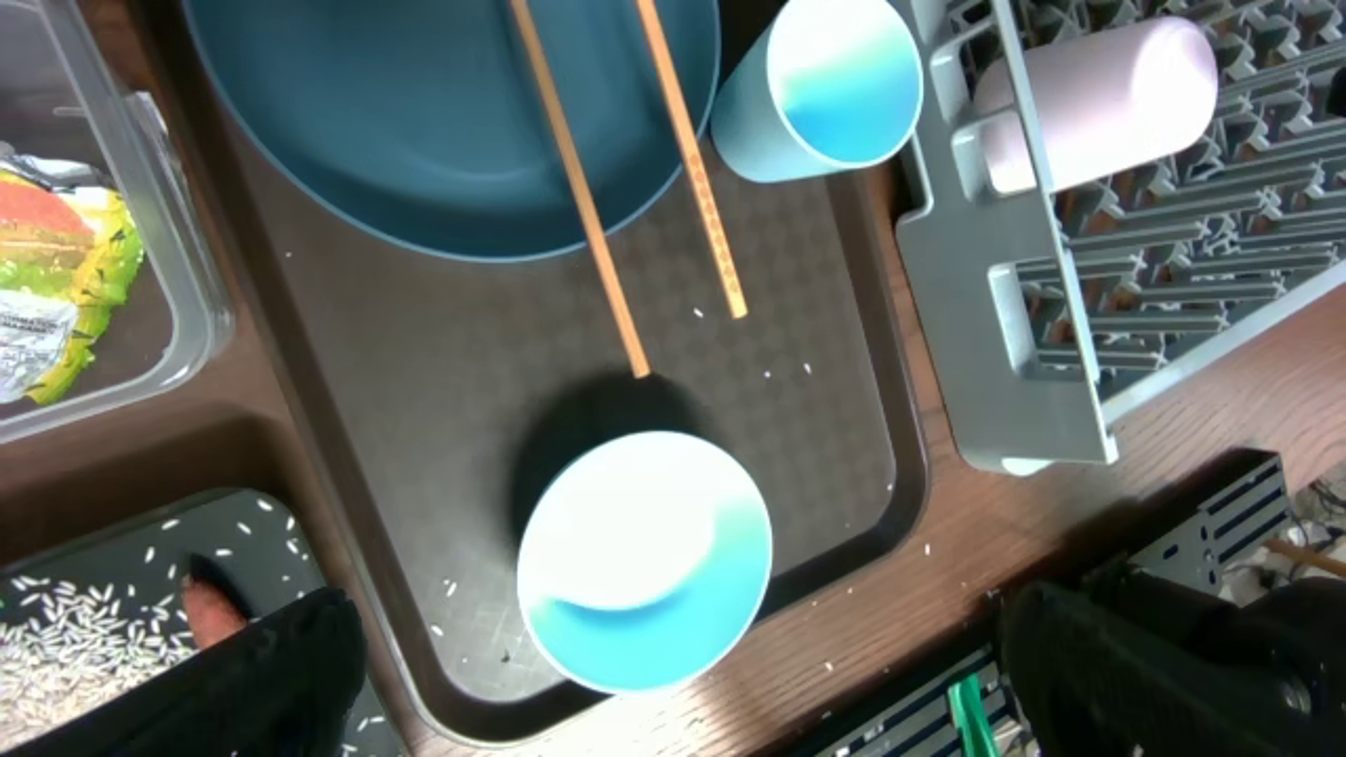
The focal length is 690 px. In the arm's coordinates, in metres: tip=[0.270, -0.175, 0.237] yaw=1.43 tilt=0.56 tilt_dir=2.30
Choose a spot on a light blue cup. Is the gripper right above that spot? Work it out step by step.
Light blue cup: pixel (646, 537)
Where the gripper would land: (482, 430)
Gap right in the image ≈ 0.080 m
Gap up in the image ≈ -0.057 m
Image right, in the arm's axes = (cos(yaw), sin(yaw)) = (cos(1.43), sin(1.43)) = (0.140, 0.990)
Image up, in the arm's axes = (-sin(yaw), cos(yaw)) = (-0.990, 0.140)
Move = gap right · image right + gap up · image up = 0.080 · (0.140, 0.990) + (-0.057) · (-0.990, 0.140) = (0.068, 0.071) m
Target = tip + move = (0.270, -0.175) + (0.068, 0.071) = (0.338, -0.104) m
Length of the move = √(0.068² + 0.071²) = 0.098 m
Lined up (within 0.02 m)? 0.098 ≥ 0.02, so no
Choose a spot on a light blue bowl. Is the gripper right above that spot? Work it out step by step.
Light blue bowl: pixel (623, 650)
Where the gripper would land: (482, 430)
Gap right in the image ≈ 0.063 m
Gap up in the image ≈ -0.107 m
Image right, in the arm's axes = (cos(yaw), sin(yaw)) = (cos(1.43), sin(1.43)) = (0.140, 0.990)
Image up, in the arm's axes = (-sin(yaw), cos(yaw)) = (-0.990, 0.140)
Move = gap right · image right + gap up · image up = 0.063 · (0.140, 0.990) + (-0.107) · (-0.990, 0.140) = (0.115, 0.047) m
Target = tip + move = (0.270, -0.175) + (0.115, 0.047) = (0.385, -0.128) m
Length of the move = √(0.115² + 0.047²) = 0.124 m
Lined up (within 0.02 m)? 0.124 ≥ 0.02, so no
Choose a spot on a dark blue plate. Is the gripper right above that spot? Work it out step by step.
Dark blue plate: pixel (381, 91)
Where the gripper would land: (482, 430)
Gap right in the image ≈ -0.042 m
Gap up in the image ≈ 0.150 m
Image right, in the arm's axes = (cos(yaw), sin(yaw)) = (cos(1.43), sin(1.43)) = (0.140, 0.990)
Image up, in the arm's axes = (-sin(yaw), cos(yaw)) = (-0.990, 0.140)
Move = gap right · image right + gap up · image up = -0.042 · (0.140, 0.990) + 0.150 · (-0.990, 0.140) = (-0.154, -0.021) m
Target = tip + move = (0.270, -0.175) + (-0.154, -0.021) = (0.116, -0.196) m
Length of the move = √((-0.154)² + (-0.021)²) = 0.155 m
Lined up (within 0.02 m)? 0.155 ≥ 0.02, so no
